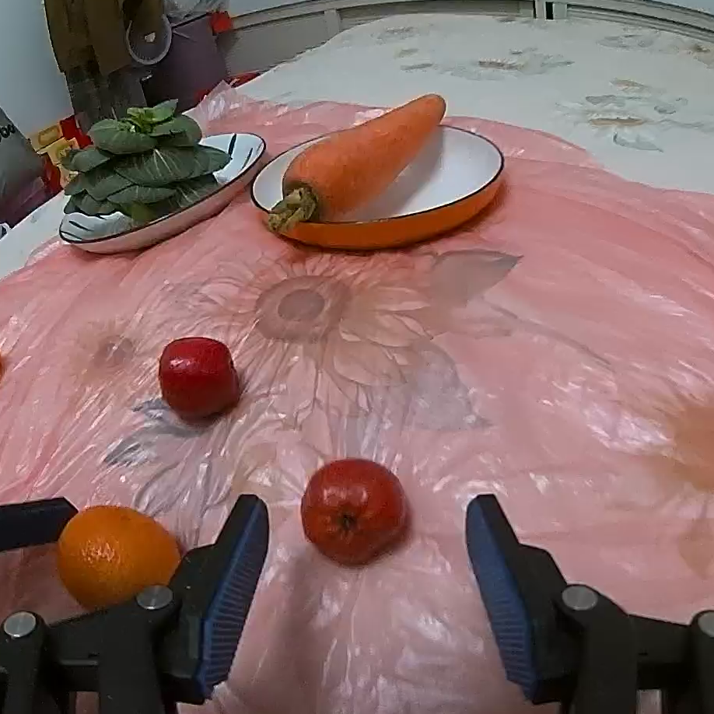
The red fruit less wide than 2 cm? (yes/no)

no

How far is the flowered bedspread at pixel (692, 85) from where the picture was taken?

47.2 cm

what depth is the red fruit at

13.4 cm

